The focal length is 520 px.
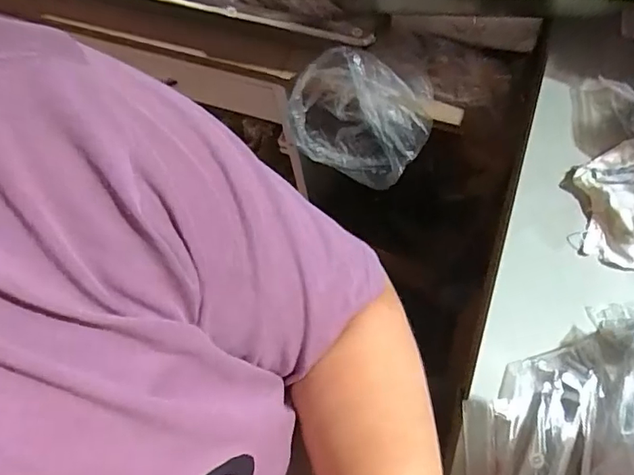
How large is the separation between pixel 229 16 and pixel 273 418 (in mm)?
404

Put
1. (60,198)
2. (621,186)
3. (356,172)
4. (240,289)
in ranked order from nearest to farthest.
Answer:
1. (60,198)
2. (240,289)
3. (621,186)
4. (356,172)

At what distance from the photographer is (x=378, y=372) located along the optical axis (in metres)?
0.280

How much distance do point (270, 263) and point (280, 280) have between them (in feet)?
0.043

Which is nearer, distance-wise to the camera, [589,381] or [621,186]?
[589,381]

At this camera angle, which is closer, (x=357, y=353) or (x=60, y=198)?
(x=60, y=198)

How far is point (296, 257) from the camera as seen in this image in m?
0.251

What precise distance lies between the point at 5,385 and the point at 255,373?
12.5cm

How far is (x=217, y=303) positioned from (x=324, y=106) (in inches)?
15.12

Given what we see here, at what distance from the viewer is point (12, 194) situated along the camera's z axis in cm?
15.3

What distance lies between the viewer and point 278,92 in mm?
593

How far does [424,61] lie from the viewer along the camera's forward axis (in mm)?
515

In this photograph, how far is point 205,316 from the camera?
0.218 meters

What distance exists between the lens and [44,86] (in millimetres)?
153

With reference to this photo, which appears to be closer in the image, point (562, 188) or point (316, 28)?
point (562, 188)

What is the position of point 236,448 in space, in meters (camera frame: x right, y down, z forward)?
(-0.035, 0.093, 0.228)

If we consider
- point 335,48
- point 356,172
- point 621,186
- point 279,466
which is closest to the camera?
point 279,466

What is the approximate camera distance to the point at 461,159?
89.3 cm

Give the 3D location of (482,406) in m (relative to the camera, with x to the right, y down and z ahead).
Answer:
(0.115, 0.117, 0.352)

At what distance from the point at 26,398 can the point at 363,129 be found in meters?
0.449

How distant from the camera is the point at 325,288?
27.9cm

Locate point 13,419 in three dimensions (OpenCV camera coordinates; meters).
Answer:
(-0.093, 0.056, 0.162)

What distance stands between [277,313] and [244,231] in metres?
0.054
